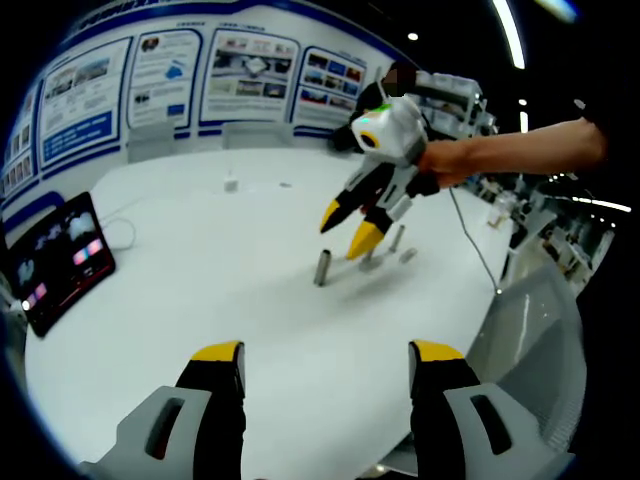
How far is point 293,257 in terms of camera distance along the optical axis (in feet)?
1.11

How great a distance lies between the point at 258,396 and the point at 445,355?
0.17 metres

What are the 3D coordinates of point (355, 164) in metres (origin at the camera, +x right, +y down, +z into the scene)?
(0.173, -0.434, 1.082)

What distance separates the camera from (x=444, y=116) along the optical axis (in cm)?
190.8

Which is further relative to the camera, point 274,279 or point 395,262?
point 395,262

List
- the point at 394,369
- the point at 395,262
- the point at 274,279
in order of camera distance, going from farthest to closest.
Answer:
the point at 395,262 → the point at 274,279 → the point at 394,369

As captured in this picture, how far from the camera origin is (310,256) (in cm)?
35.2

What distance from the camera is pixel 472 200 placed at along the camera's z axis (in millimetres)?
1183

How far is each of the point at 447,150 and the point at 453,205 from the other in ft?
2.67

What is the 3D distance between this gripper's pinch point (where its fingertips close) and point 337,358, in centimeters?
11.6

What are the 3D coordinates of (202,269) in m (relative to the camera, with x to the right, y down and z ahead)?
(-0.177, 0.036, 0.274)

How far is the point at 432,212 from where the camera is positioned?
2.270ft

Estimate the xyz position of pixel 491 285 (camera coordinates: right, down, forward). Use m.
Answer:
(0.398, 0.096, 0.380)

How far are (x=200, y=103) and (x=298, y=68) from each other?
3.592 ft

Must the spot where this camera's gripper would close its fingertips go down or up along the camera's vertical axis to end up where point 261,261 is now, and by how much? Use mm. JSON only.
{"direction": "up", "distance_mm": 33}

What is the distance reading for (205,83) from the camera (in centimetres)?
130.4

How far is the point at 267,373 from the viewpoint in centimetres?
18.0

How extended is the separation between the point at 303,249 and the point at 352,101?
2.79 meters

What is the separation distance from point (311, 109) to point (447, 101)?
1.82 meters

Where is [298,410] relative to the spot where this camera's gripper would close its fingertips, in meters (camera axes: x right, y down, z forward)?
(-0.027, 0.096, 0.038)

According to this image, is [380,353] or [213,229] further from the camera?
[213,229]

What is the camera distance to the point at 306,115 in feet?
7.06

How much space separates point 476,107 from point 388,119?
116.67 inches

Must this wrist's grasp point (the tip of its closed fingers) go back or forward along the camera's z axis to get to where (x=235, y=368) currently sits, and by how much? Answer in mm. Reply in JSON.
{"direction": "back", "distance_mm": 46}

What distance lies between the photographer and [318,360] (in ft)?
0.67

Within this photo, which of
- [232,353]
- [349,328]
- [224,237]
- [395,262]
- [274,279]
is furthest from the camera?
[395,262]
